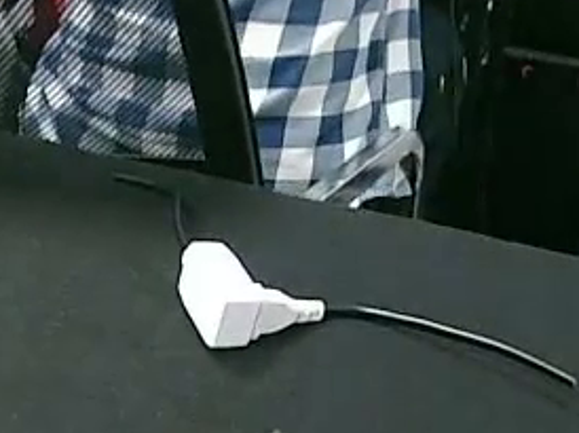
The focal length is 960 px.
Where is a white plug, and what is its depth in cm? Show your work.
Pixel: (231, 309)
Endpoints: (215, 348), (254, 282)
Size in pixels = √((254 - 215)² + (348 - 282)²) = 77 px
Real size ≈ 3.3 cm
Depth = focal length · real size / size in pixels = 960 · 3.3 / 77 = 41.1 cm
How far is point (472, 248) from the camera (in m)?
0.475
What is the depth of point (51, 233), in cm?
45.9
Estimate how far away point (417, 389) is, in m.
0.388
